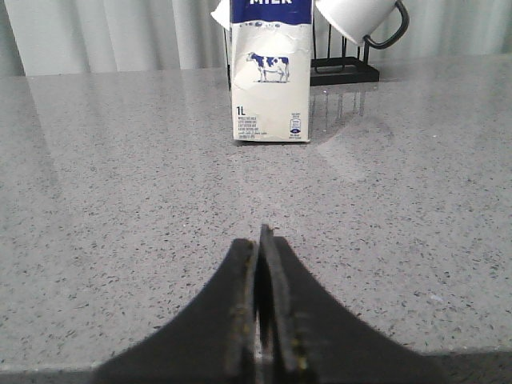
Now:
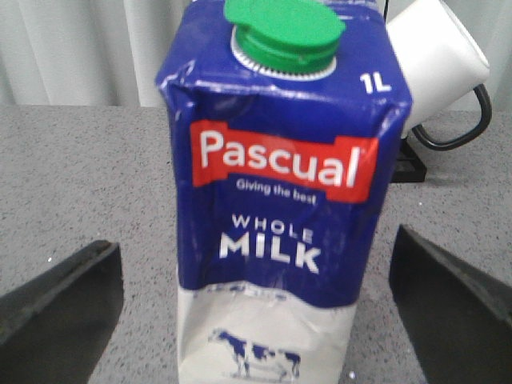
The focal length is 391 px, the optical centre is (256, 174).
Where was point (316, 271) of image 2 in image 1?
[290, 2]
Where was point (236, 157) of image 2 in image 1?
out of view
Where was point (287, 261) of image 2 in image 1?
[278, 2]
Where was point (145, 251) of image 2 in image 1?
[199, 109]
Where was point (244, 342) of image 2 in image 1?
[263, 57]
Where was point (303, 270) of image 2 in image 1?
[285, 4]
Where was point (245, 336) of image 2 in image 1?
[263, 54]
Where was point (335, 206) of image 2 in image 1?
out of view
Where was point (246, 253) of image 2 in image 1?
[261, 2]
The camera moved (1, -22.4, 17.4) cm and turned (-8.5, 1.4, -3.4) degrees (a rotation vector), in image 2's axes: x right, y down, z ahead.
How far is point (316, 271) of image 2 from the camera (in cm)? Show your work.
Same point in image 1: (290, 2)
Lens distortion: small
With the camera's turn undone = (290, 2) rotated by (8.5, -1.4, 3.4) degrees = (296, -70)
Shift in y = -70 - 271 = -341 px
Pixels from centre = -70 - 174 = -244 px
Depth = (focal length × move down - pixels from centre × move ahead) / shift = (391 × (-22.4) - (-244) × 17.4) / (-341) = (-8758.4 - (-4245.6)) / (-341) = -4512.8 / (-341) = 13.2 cm
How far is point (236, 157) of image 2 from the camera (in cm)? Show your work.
Same point in image 1: out of view, so can't triangulate
Estimated depth ≈ 11.9 cm
